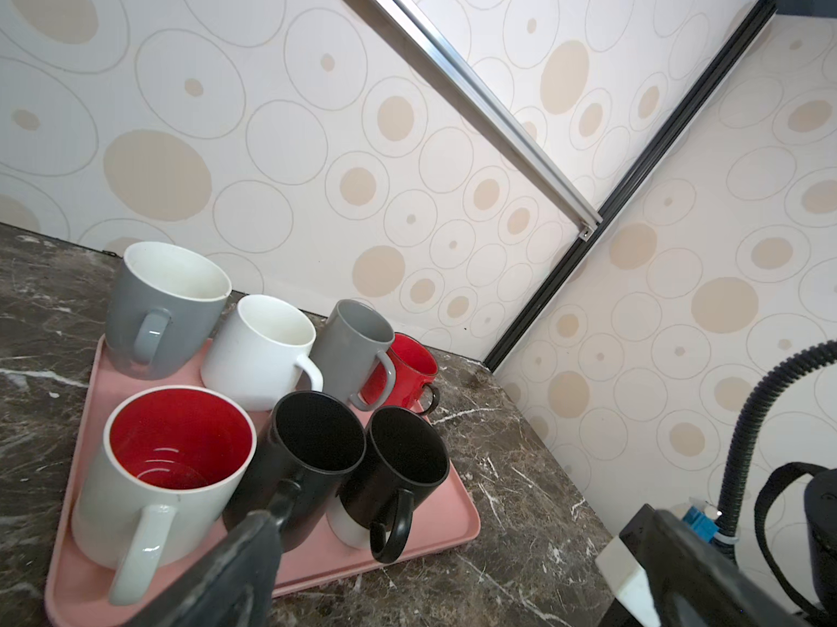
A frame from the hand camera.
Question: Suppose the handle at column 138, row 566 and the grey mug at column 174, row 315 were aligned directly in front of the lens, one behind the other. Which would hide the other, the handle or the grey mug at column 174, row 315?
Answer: the handle

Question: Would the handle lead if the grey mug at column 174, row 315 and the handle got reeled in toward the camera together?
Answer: yes

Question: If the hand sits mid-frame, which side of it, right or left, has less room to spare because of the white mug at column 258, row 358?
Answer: left

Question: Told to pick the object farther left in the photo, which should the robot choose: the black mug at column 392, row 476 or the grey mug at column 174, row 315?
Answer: the grey mug

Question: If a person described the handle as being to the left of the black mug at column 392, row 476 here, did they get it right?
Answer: yes

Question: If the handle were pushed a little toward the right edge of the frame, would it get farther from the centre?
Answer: no

